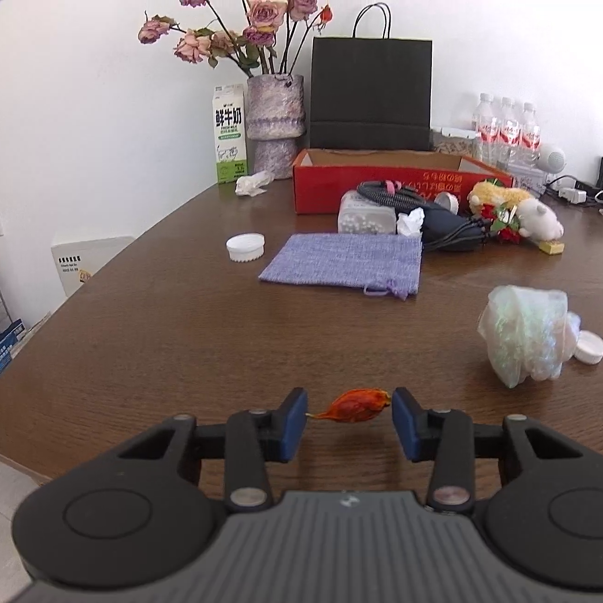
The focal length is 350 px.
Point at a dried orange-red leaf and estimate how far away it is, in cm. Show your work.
Location: (356, 406)
Edge pixels: (347, 391), (352, 423)
Size in the image = sqrt((352 - 347)**2 + (423 - 391)**2) = 32 px
Actual size ~ 1.6 cm
Depth = focal length * actual size / size in the image = 350 * 1.6 / 32 = 17.5 cm
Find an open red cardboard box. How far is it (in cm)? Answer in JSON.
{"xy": [323, 185], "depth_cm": 45.9}
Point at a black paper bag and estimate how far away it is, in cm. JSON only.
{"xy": [370, 93], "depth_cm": 62.2}
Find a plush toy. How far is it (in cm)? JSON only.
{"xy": [535, 217], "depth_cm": 38.2}
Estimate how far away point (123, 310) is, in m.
0.269
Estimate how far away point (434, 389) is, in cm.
19.9
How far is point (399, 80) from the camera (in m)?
0.602
